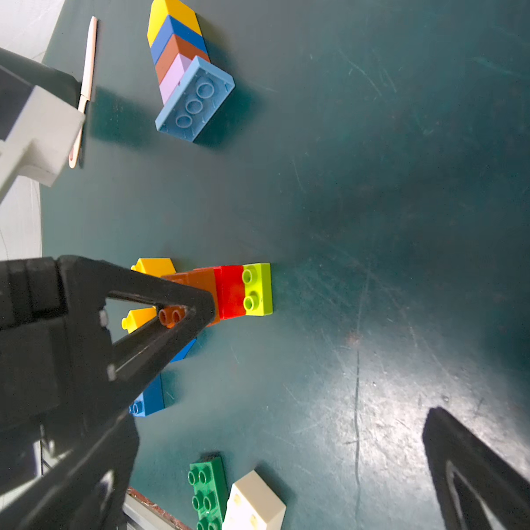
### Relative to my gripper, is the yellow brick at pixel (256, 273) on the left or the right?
left

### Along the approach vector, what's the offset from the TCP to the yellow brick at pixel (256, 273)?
110 millimeters

